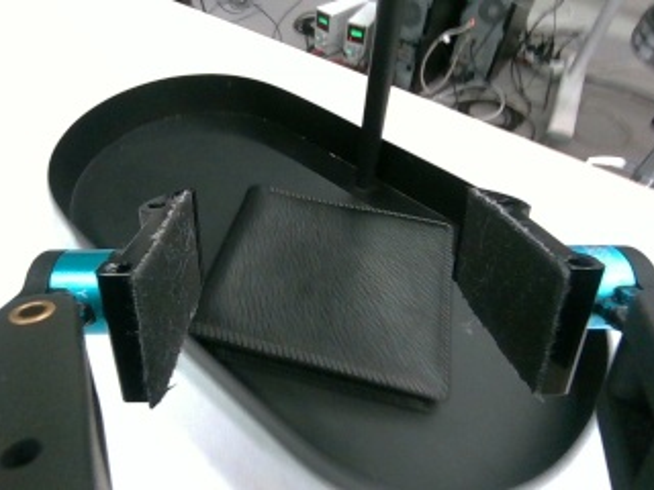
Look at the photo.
the black wallet how wide
No need to be exact.
roughly 109 millimeters
So which is further, the oval tray or the black wallet?
the oval tray
